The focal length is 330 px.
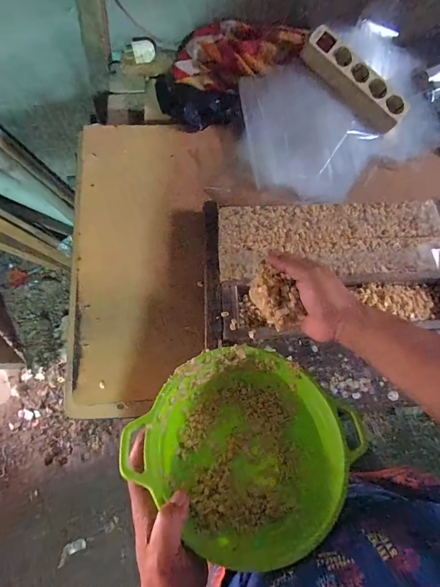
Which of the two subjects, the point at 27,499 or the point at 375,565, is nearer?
the point at 375,565

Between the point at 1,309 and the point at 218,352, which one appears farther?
the point at 1,309

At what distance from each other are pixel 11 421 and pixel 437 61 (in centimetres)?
183.4

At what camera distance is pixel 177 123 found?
0.644 metres

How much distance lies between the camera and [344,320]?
35.7cm

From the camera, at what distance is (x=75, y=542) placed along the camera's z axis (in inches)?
46.59

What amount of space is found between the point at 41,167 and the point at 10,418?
40.80 inches

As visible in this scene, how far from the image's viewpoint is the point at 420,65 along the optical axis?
69.0 centimetres

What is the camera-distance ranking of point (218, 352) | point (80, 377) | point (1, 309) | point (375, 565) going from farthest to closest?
point (1, 309) → point (80, 377) → point (218, 352) → point (375, 565)

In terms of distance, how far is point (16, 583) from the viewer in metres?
1.182

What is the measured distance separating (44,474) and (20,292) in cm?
78.8

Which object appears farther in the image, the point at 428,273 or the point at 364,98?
the point at 364,98

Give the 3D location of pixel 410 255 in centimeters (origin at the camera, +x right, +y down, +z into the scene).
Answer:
(30.9, -6.1, 52.8)

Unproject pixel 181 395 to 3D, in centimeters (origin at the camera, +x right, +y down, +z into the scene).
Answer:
(-4.7, 12.4, 39.7)

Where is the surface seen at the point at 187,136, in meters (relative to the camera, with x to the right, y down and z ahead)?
(-0.064, -0.307, 0.637)

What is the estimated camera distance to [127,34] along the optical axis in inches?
26.95

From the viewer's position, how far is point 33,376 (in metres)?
1.417

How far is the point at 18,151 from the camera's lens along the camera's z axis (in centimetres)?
94.2

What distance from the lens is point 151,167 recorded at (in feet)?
2.023

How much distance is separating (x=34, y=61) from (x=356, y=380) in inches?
37.66

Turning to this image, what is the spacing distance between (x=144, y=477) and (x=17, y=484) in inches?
51.96

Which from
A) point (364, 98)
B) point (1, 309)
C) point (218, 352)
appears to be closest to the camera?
point (218, 352)

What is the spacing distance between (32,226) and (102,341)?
3.040ft
